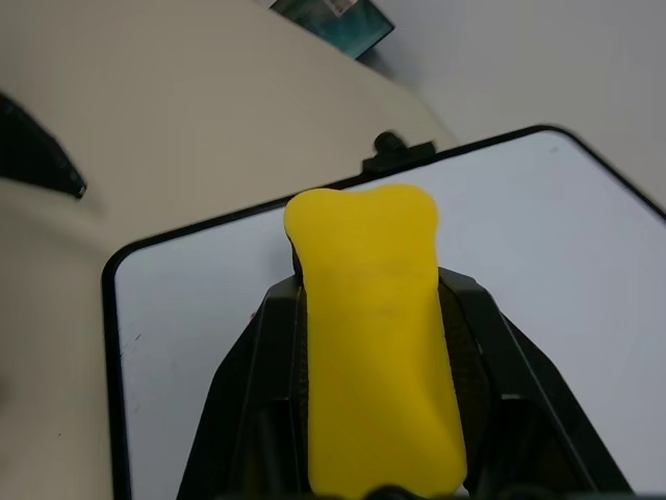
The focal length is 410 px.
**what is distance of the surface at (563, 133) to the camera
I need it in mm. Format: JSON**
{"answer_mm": 167}

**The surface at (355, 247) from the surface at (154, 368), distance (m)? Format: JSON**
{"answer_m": 0.068}

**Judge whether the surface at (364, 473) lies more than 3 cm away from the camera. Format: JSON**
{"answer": true}

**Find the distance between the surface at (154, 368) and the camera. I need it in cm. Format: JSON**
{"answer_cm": 11.5}

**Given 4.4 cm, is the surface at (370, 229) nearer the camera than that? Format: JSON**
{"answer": false}

